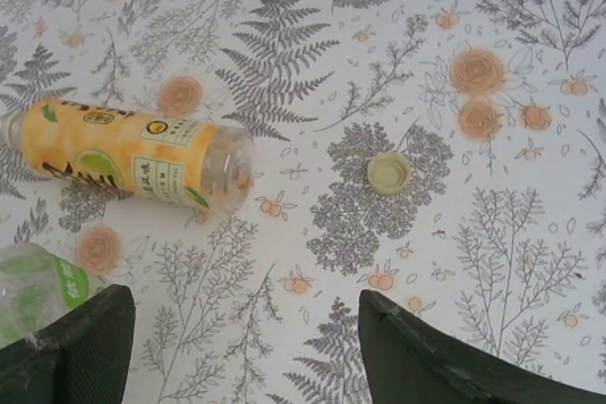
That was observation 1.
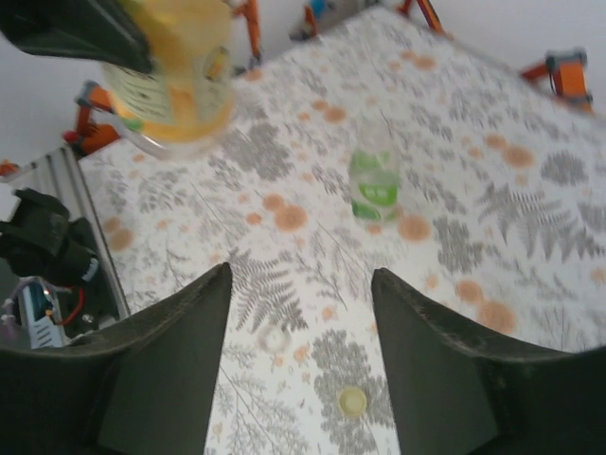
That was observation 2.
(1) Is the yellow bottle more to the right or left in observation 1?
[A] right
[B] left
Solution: B
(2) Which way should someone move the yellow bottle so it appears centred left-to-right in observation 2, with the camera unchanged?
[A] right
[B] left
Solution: A
